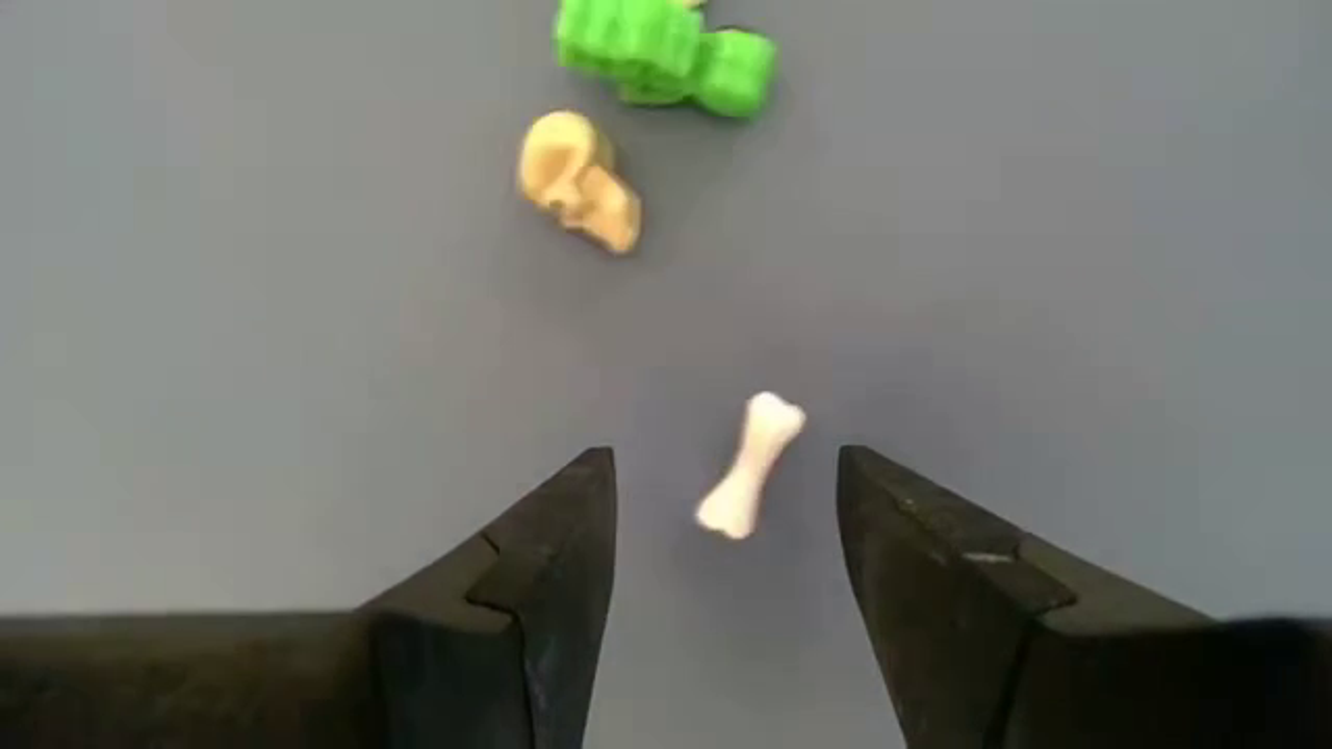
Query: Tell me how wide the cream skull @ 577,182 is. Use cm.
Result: I'd estimate 1.5 centimeters.
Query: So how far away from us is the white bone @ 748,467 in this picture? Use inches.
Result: Somewhere near 4.6 inches.
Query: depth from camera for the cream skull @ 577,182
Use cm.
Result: Roughly 10.8 centimeters from the viewpoint.
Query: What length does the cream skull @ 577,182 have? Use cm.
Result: I'd put the cream skull @ 577,182 at 2.3 centimeters.
